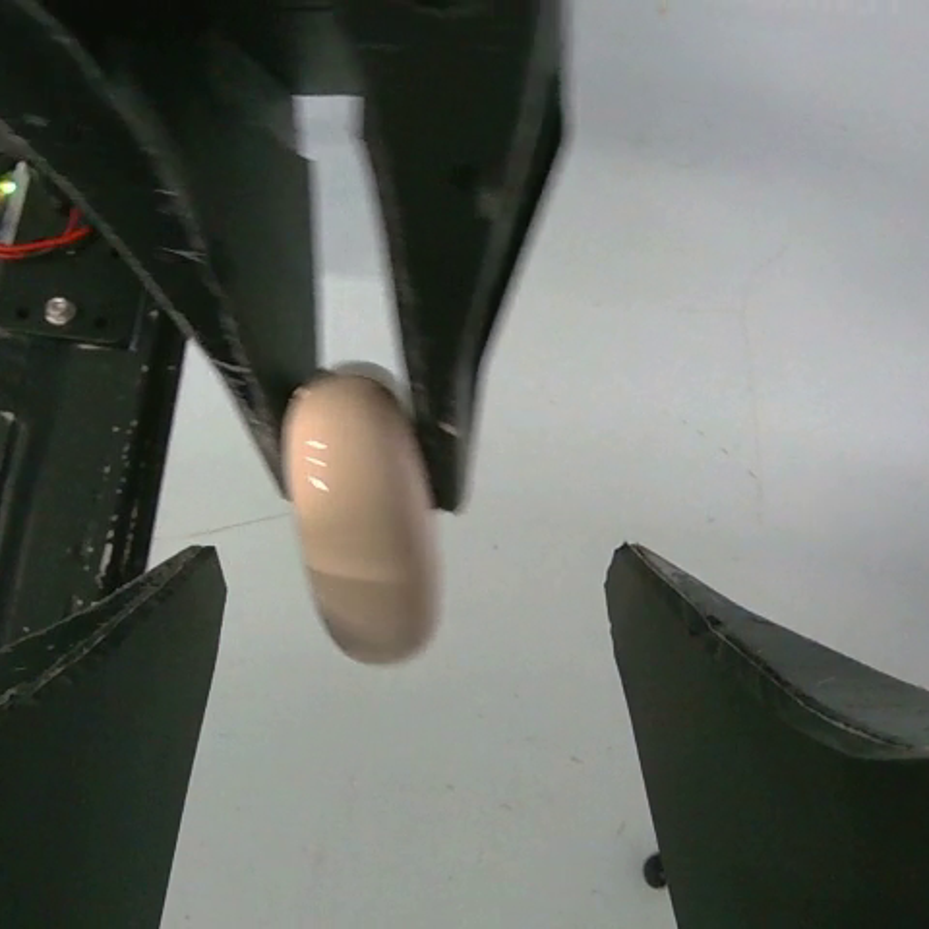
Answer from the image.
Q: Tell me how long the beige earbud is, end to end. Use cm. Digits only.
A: 5.1
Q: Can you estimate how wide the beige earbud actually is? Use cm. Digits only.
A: 2.3
